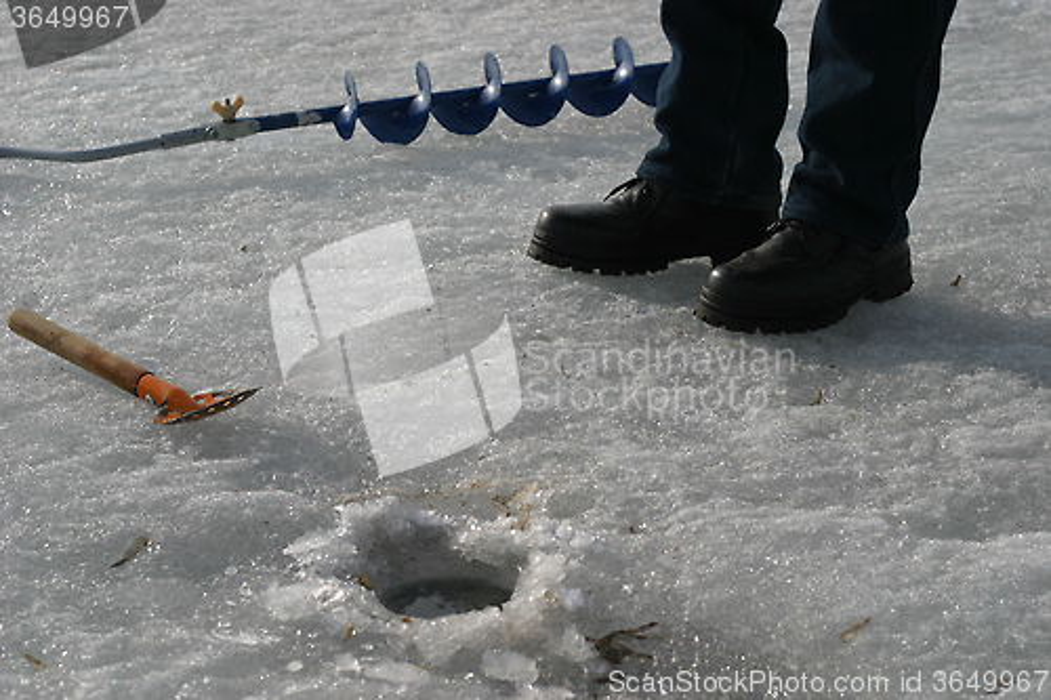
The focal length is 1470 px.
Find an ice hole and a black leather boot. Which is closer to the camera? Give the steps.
Ice hole: pixel (434, 570), depth ≈ 133.1 cm
Black leather boot: pixel (644, 232), depth ≈ 180.2 cm
Depths: 133.1 < 180.2
Closer: ice hole
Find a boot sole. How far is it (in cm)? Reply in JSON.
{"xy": [623, 265], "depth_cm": 180.6}
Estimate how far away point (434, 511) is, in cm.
137.2
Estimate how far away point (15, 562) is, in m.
1.305
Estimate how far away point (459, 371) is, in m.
1.583
